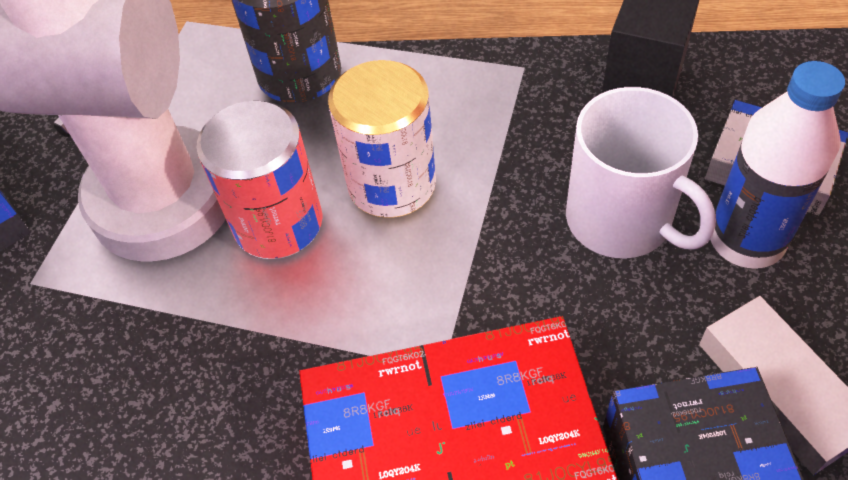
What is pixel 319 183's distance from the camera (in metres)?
0.714

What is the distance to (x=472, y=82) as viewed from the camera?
76.9 cm

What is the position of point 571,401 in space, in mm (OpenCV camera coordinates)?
(93, 101, 531)

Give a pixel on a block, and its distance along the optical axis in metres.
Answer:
[786,379], 0.563 metres

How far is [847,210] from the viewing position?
26.20 inches

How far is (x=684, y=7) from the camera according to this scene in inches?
27.17

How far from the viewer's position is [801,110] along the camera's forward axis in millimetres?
525

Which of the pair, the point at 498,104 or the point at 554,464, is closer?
the point at 554,464

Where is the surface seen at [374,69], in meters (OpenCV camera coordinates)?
(-0.037, -0.127, 0.631)

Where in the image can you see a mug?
(628, 199)

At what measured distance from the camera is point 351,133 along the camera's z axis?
60.8cm

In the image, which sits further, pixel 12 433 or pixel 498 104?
pixel 498 104

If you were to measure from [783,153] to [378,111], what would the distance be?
274 mm

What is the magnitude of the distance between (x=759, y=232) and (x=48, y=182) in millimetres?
583

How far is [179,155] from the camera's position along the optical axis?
2.142ft

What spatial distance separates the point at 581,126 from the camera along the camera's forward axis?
24.02 inches

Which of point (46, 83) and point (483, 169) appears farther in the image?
point (483, 169)

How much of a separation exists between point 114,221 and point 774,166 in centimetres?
48.4

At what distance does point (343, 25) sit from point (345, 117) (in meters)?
1.282
